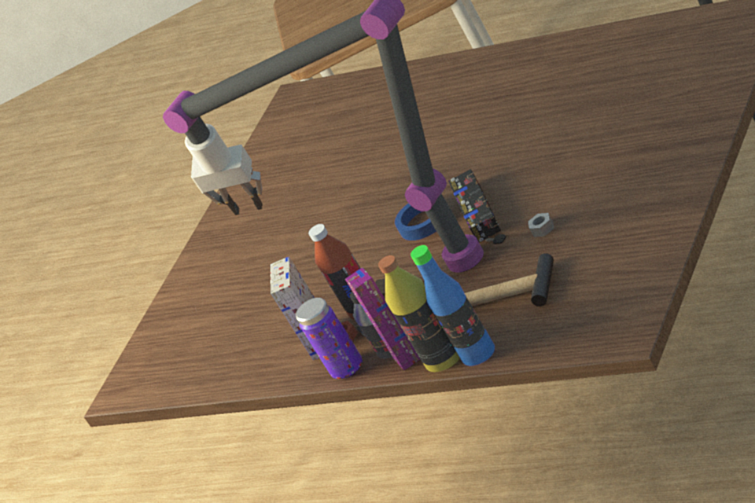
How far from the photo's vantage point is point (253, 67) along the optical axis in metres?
4.135

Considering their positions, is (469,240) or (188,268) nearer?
(469,240)

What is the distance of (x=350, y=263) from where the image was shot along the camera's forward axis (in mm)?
4244

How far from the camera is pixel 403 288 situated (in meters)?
3.979

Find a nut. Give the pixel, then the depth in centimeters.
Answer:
(541, 225), 422.4 centimeters

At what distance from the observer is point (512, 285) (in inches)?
162.11

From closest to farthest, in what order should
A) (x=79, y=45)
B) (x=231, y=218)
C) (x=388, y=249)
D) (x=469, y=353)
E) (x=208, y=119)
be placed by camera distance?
(x=469, y=353) → (x=388, y=249) → (x=231, y=218) → (x=208, y=119) → (x=79, y=45)

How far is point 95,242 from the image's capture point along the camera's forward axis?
6294 millimetres

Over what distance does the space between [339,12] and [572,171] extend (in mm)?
1395

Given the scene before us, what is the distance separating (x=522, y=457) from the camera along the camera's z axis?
4.804 m

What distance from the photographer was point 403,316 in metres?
4.000

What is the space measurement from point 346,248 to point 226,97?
1.106 ft

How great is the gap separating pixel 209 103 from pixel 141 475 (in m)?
1.390

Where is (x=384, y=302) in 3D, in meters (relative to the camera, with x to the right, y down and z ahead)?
(0.012, 0.086, 4.047)

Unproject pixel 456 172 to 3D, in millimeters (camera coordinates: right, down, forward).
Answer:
(148, -148, 4527)

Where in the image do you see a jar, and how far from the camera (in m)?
(329,338), 4.121 m

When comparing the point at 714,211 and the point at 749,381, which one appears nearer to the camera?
the point at 714,211

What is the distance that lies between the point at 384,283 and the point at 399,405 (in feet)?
2.949

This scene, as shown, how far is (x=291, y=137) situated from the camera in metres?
4.925
